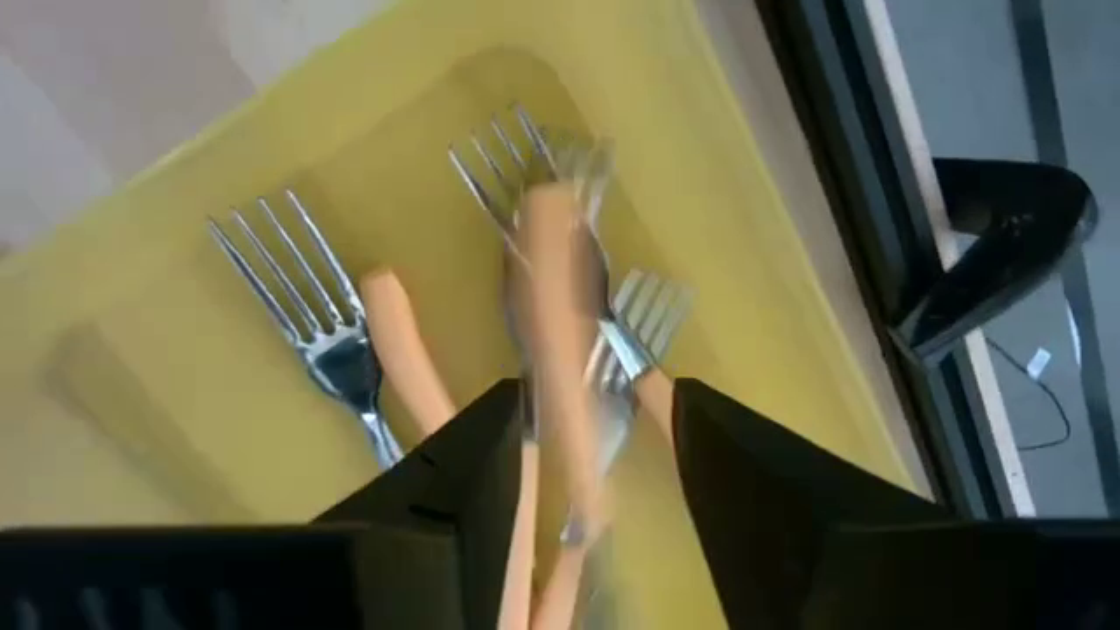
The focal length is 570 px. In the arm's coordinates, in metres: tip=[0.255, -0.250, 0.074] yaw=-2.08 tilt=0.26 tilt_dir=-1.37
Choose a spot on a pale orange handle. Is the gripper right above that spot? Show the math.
Pale orange handle: pixel (394, 331)
Where the gripper would land: (555, 340)
Error right in the picture ≈ -0.044 m
Error up in the picture ≈ 0.004 m
Picture right, in the arm's axes = (cos(yaw), sin(yaw)) = (cos(-2.08), sin(-2.08)) = (-0.487, -0.873)
Picture up, in the arm's axes = (-sin(yaw), cos(yaw)) = (0.873, -0.487)
Move = error right × picture right + error up × picture up = -0.044 × (-0.487, -0.873) + 0.004 × (0.873, -0.487) = (0.025, 0.036) m
Goal = tip + move = (0.255, -0.250) + (0.025, 0.036) = (0.280, -0.214) m
Distance to move = √(0.025² + 0.036²) = 0.044 m
Lined up (within 0.02 m)? 0.044 ≥ 0.02, so no
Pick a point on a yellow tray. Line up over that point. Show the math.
Yellow tray: pixel (177, 427)
Where the gripper would land: (555, 340)
Error right in the picture ≈ -0.110 m
Error up in the picture ≈ -0.027 m
Picture right, in the arm's axes = (cos(yaw), sin(yaw)) = (cos(-2.08), sin(-2.08)) = (-0.487, -0.873)
Picture up, in the arm's axes = (-sin(yaw), cos(yaw)) = (0.873, -0.487)
Move = error right × picture right + error up × picture up = -0.110 × (-0.487, -0.873) + (-0.027) × (0.873, -0.487) = (0.030, 0.109) m
Goal = tip + move = (0.255, -0.250) + (0.030, 0.109) = (0.285, -0.141) m
Distance to move = √(0.030² + 0.109²) = 0.113 m
Lined up before the move (within 0.02 m)? 0.113 ≥ 0.02, so no
